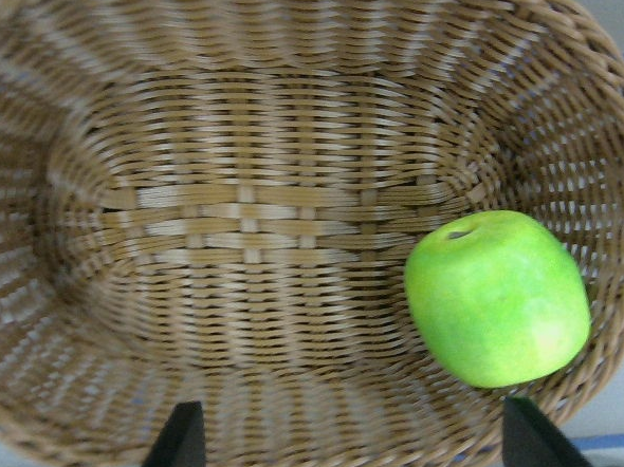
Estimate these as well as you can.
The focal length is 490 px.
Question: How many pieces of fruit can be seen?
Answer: There is one piece of fruit.

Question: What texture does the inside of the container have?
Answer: A woven texture

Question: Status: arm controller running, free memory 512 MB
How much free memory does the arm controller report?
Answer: 512 MB

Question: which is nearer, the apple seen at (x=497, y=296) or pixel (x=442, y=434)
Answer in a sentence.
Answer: The closer one is the apple seen at (x=497, y=296).

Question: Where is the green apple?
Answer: The green apple is inside the wicker basket.

